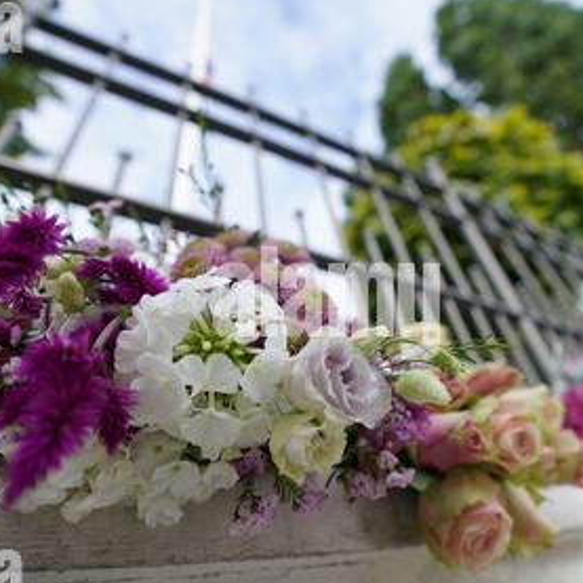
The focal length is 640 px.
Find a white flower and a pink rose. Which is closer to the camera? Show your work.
White flower: pixel (339, 382), depth ≈ 31.1 cm
Pink rose: pixel (466, 520), depth ≈ 40.3 cm
Depths: 31.1 < 40.3
Closer: white flower
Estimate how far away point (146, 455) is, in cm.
32.3
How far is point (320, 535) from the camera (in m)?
0.400
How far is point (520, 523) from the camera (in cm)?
43.1
